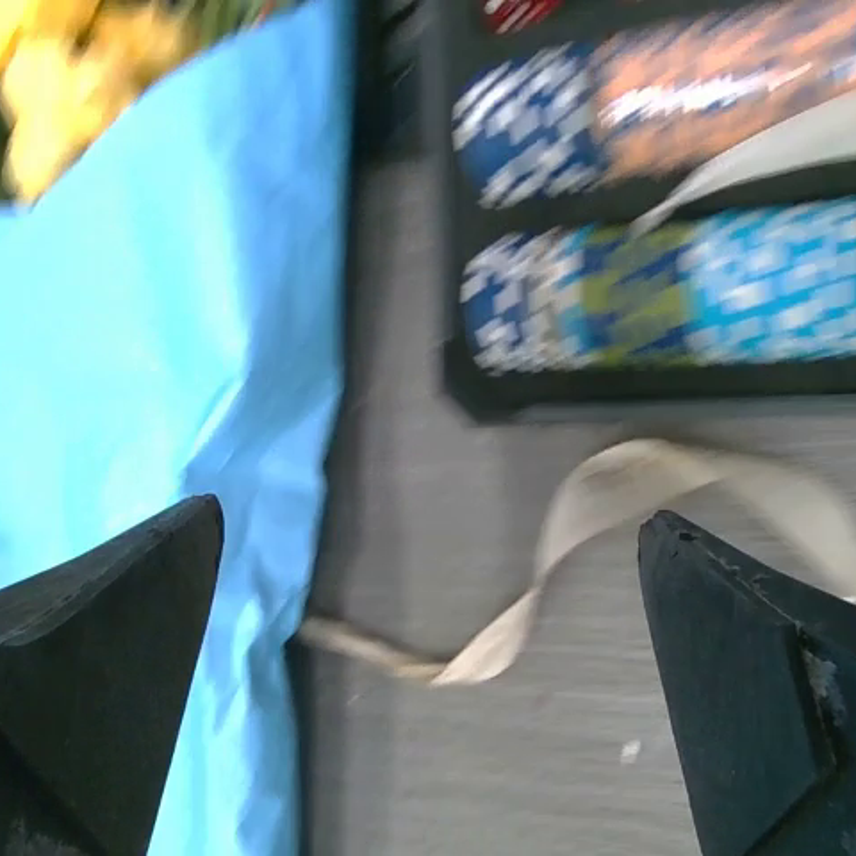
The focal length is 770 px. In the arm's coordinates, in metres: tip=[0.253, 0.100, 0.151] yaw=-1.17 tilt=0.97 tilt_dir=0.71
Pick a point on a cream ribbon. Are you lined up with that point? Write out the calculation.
Cream ribbon: pixel (639, 473)
Spot straight below the gripper: (585, 485)
Error right in the picture ≈ 0.019 m
Error up in the picture ≈ 0.005 m
Picture right, in the arm's axes = (cos(yaw), sin(yaw)) = (cos(-1.17), sin(-1.17)) = (0.390, -0.921)
Picture up, in the arm's axes = (-sin(yaw), cos(yaw)) = (0.921, 0.390)
Move = error right * picture right + error up * picture up = 0.019 * (0.390, -0.921) + 0.005 * (0.921, 0.390) = (0.012, -0.016) m
Goal = tip + move = (0.253, 0.100) + (0.012, -0.016) = (0.265, 0.084) m
Length of the move = sqrt(0.012^2 + (-0.016)^2) = 0.02000 m
Lined up (within 0.02 m)? 0.02000 >= 0.02, so no
